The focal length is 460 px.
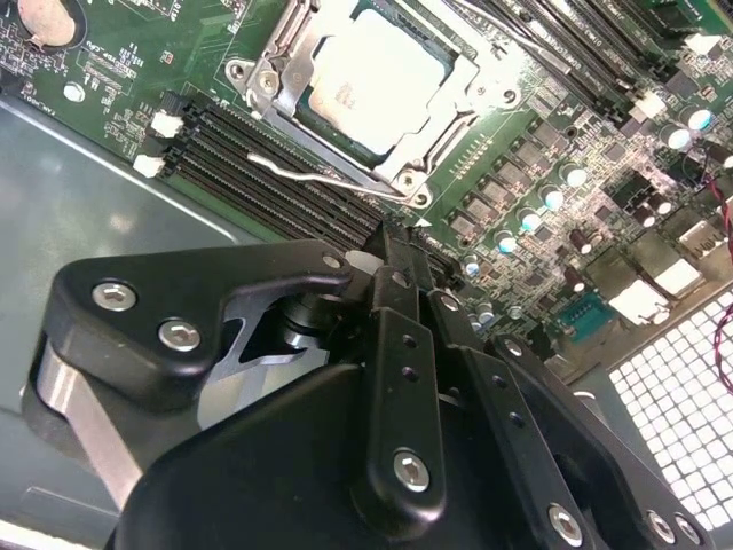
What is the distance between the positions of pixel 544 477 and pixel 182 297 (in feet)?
0.22

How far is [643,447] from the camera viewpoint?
0.18 m

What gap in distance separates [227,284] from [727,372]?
0.19 m

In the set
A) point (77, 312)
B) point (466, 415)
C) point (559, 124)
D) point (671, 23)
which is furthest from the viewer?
point (559, 124)

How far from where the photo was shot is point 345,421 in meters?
0.07

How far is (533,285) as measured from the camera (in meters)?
0.23

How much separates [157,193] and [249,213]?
0.04m

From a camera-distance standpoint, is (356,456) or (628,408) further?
(628,408)

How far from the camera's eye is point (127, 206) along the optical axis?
0.659ft

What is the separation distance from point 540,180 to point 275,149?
0.12m

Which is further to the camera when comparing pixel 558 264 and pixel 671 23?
pixel 558 264

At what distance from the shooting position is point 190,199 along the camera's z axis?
0.21 m

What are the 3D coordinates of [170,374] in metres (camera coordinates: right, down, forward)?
(-0.028, 0.015, 0.065)

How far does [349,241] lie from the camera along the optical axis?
219 millimetres

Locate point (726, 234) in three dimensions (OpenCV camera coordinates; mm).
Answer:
(158, -17, 196)

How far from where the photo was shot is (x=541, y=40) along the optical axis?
16.9 centimetres

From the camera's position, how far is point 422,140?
18.7cm

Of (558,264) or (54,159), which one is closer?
(54,159)

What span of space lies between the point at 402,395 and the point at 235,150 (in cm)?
15.1

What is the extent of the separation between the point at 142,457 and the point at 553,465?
0.06 meters

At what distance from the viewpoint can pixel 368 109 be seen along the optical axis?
0.587 feet

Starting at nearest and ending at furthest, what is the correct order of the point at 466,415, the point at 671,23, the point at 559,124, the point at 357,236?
the point at 466,415, the point at 671,23, the point at 559,124, the point at 357,236

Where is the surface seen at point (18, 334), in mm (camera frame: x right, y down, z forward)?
(-204, 36, 265)
